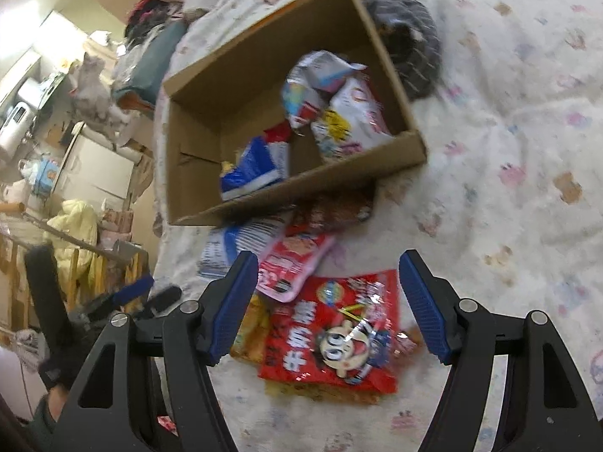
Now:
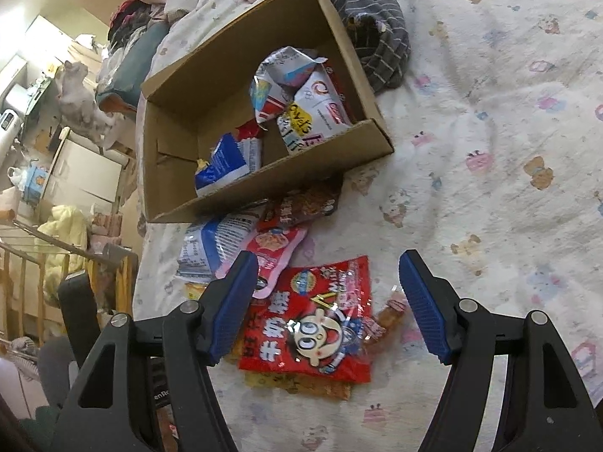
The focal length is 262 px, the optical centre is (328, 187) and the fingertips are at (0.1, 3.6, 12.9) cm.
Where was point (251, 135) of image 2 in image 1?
[280, 138]
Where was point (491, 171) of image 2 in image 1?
[522, 184]
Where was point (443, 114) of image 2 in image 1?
[474, 125]
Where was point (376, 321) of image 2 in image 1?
[407, 336]
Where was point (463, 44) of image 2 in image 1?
[493, 56]
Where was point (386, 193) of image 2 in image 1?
[421, 202]
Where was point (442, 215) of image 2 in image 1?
[476, 227]
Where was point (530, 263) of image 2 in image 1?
[557, 274]
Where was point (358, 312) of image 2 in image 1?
[386, 325]
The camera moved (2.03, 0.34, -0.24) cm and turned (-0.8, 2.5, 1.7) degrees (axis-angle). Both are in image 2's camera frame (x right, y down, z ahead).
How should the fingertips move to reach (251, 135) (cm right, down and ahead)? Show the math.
In image 1: (280, 138)
Lens distortion: too large to triangulate
Depth: about 31.4 cm
Right of the camera: about -9.6 cm
Down from the camera: about -6.6 cm
From the fingertips = (right, down, depth) - fingertips = (-9.6, -6.6, 31.4) - (0.1, 3.6, 12.9) = (-9.7, -10.2, 18.5) cm
Is that point where the fingertips would close? no
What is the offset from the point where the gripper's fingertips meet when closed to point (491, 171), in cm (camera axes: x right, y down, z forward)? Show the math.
In image 1: (522, 184)
Lens distortion: too large to triangulate
Depth: about 17.5 cm
Right of the camera: about 12.7 cm
Down from the camera: about -1.3 cm
From the fingertips = (right, down, depth) - fingertips = (12.7, -1.3, 17.5) - (0.1, 3.6, 12.9) = (12.6, -4.9, 4.6) cm
Is that point where the fingertips would close? no
